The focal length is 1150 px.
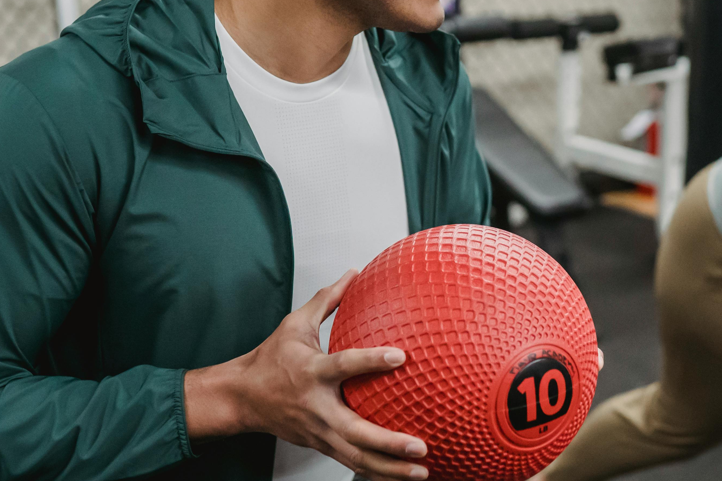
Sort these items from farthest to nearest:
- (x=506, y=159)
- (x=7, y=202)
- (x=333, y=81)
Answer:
(x=506, y=159), (x=333, y=81), (x=7, y=202)

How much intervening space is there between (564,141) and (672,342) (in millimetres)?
2702

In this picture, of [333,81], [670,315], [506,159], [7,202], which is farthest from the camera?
[506,159]

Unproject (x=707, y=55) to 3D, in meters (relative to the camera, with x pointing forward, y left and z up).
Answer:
(3.05, -0.95, 0.50)

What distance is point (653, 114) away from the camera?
207 inches

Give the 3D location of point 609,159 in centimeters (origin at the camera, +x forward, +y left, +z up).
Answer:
(468, -102, 33)

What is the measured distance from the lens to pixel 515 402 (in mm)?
1058

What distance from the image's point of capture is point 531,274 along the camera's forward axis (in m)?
1.11

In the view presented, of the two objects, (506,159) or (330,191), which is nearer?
(330,191)

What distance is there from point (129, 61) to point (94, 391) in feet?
1.02

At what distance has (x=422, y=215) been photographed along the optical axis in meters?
1.33

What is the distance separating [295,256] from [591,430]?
1.19m

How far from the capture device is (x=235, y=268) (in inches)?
45.1

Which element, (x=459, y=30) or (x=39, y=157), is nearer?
(x=39, y=157)

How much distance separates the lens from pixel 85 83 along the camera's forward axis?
3.61 feet

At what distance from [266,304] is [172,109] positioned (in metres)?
0.22

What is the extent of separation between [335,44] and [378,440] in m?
0.46

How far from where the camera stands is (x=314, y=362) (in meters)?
0.98

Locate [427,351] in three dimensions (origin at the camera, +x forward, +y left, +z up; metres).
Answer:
(1.03, -0.06, -0.10)

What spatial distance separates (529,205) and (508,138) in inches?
16.9

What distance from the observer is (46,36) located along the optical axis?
176 inches

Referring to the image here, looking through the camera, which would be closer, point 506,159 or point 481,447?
point 481,447

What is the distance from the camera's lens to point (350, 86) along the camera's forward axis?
1.28 metres
